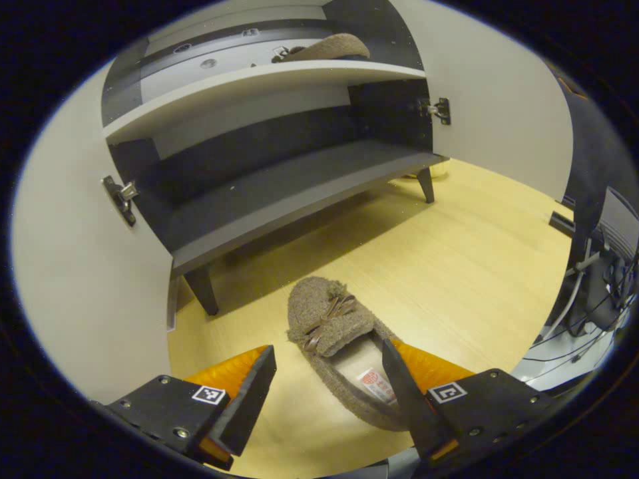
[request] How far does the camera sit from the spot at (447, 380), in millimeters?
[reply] Approx. 69 millimeters
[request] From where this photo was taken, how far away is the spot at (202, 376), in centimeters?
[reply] Approx. 7.8 centimeters
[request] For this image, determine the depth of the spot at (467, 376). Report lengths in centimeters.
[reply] Approx. 6.6 centimeters
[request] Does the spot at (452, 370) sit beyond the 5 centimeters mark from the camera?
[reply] Yep
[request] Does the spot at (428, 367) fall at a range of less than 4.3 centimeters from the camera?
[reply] Nope
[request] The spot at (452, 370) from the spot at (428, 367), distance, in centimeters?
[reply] Approx. 1.6 centimeters
